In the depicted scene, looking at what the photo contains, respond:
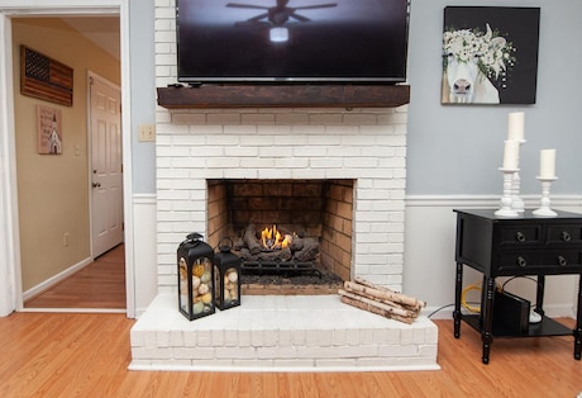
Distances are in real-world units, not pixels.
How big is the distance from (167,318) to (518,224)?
5.96 feet

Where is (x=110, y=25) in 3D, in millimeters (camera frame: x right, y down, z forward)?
(-1653, -1582, 3143)

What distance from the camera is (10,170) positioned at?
2.26m

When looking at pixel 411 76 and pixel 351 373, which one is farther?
pixel 411 76

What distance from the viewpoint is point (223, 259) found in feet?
6.33

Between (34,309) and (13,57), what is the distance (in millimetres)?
1778

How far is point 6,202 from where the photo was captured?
7.39 feet

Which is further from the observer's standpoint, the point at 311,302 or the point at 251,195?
the point at 251,195

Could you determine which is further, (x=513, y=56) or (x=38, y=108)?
(x=38, y=108)

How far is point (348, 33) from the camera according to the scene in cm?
189

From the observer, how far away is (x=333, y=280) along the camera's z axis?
2284mm

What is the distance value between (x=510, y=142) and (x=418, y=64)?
28.0 inches

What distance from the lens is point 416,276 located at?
2.39 m

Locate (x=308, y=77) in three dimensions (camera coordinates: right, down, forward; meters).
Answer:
(0.09, -0.65, 1.91)

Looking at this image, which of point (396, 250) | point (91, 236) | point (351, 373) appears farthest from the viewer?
point (91, 236)

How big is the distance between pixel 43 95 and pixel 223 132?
5.79ft

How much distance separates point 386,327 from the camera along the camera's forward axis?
1855 mm

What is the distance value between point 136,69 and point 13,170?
1.09 meters

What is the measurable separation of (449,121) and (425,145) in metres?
0.21

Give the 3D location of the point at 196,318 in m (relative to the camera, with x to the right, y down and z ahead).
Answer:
(-0.49, 0.61, 1.86)

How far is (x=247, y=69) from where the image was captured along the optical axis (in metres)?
1.88

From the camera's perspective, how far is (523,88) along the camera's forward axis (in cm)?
227

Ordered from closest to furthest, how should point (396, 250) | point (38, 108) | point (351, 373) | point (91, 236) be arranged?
point (351, 373) < point (396, 250) < point (38, 108) < point (91, 236)
